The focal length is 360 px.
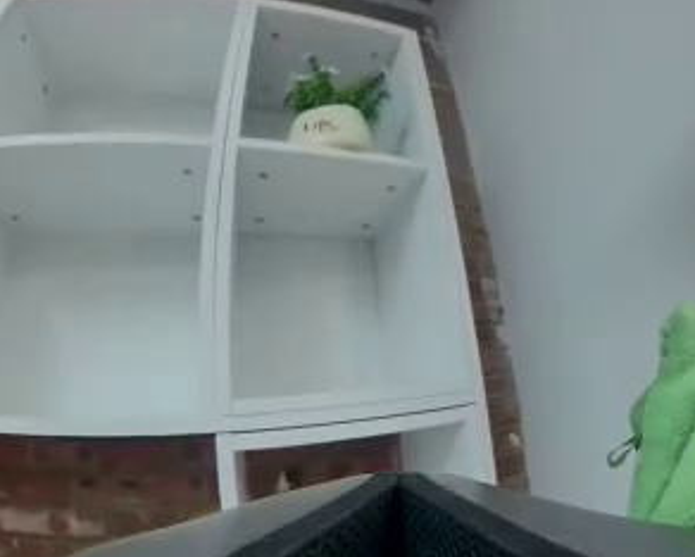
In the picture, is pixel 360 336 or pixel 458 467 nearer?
pixel 458 467

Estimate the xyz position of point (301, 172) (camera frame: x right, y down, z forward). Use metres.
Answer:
(-0.064, -0.143, 0.480)

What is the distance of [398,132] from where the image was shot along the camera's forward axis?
594 millimetres

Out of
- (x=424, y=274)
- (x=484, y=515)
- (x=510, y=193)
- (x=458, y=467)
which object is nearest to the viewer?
(x=484, y=515)

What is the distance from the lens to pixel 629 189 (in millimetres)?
517

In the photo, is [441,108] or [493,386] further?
[441,108]

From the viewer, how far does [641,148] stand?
0.490 metres

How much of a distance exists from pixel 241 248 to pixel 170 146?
0.244 meters

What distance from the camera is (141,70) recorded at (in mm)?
606

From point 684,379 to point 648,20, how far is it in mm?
728

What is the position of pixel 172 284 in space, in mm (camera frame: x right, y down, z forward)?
(-295, 8, 585)

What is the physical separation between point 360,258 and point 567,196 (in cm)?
44.5

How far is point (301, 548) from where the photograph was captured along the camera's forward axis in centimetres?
6.1

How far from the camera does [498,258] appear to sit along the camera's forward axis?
853mm

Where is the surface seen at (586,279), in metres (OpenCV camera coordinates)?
(0.458, -0.002, 0.606)

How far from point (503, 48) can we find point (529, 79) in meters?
0.164

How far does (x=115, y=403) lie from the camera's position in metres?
0.504

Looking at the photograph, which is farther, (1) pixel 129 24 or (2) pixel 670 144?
(1) pixel 129 24

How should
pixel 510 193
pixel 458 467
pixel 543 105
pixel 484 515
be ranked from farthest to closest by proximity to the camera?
pixel 510 193, pixel 543 105, pixel 458 467, pixel 484 515

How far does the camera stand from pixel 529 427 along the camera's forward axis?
0.718m

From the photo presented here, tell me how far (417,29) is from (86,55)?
103.5 cm

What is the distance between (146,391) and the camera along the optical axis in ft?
1.714

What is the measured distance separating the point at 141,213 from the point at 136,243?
7.7cm
